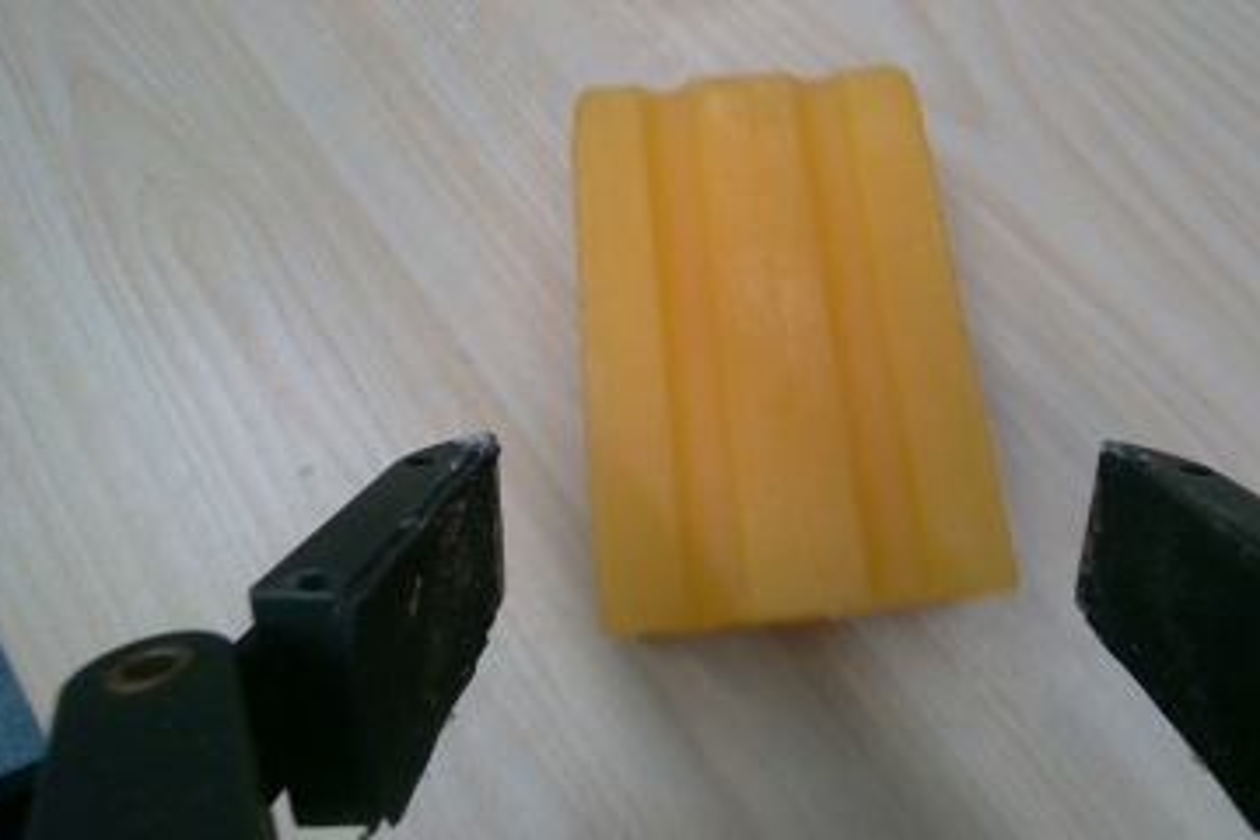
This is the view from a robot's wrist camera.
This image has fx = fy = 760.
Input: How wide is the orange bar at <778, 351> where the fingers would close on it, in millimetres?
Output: 69 mm, roughly.
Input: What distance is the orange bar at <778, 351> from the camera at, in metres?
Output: It's roughly 0.137 m from the lens.
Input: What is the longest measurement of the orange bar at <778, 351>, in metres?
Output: 0.105 m, roughly.
